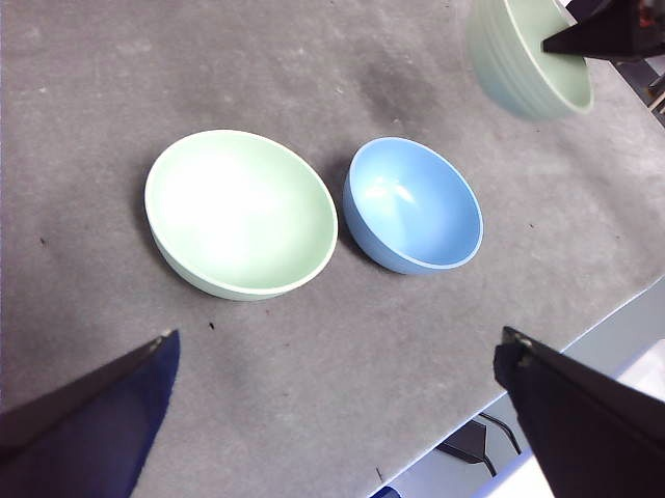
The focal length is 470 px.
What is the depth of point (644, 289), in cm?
59.7
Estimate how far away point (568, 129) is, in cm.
72.1
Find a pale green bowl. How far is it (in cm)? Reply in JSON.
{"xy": [241, 212], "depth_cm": 38.5}
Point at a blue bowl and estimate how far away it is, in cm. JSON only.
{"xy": [411, 210], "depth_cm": 47.2}
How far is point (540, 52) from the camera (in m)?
0.417
